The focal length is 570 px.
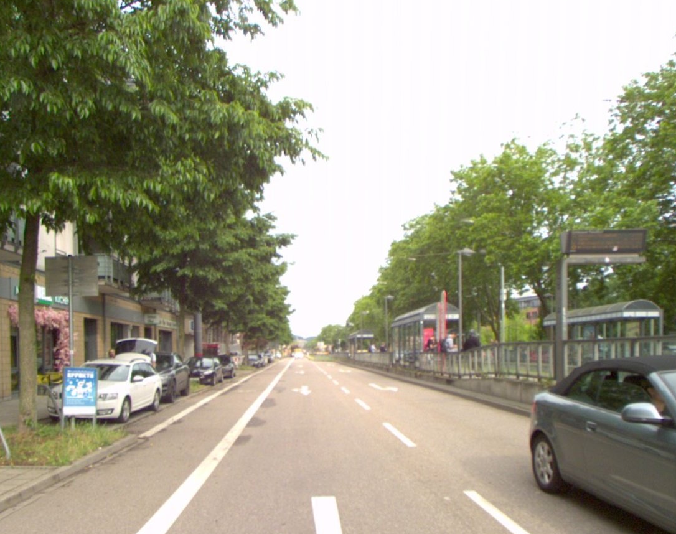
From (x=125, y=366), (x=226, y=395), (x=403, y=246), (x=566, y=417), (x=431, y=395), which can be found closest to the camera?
(x=566, y=417)

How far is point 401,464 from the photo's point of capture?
25.9 feet

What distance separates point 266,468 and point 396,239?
188 feet

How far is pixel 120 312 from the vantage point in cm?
2732

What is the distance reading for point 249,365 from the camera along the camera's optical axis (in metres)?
52.5

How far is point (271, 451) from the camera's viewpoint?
9.33 m

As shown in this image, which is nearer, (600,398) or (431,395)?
(600,398)

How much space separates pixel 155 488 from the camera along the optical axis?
22.2 ft

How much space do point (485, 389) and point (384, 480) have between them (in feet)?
32.4

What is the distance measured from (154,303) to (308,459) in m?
25.1

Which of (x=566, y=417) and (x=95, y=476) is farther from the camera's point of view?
(x=95, y=476)

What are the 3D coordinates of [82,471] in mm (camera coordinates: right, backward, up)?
(-3666, -7498, -2899)

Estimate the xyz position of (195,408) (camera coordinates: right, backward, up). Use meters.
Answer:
(-4.41, -16.70, -4.35)

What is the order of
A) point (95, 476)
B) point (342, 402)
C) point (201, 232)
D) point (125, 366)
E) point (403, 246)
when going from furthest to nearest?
1. point (403, 246)
2. point (342, 402)
3. point (125, 366)
4. point (201, 232)
5. point (95, 476)

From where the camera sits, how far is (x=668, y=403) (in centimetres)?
470

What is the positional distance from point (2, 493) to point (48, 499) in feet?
1.71

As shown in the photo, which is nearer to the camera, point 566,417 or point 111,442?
point 566,417

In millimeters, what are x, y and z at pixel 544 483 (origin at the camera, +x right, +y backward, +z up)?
(2143, -5755, -2257)

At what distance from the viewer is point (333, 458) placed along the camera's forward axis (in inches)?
337

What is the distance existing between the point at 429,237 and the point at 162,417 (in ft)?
156

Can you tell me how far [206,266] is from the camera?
74.7ft

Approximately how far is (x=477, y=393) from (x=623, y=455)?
42.8 feet

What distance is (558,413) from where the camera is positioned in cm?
560
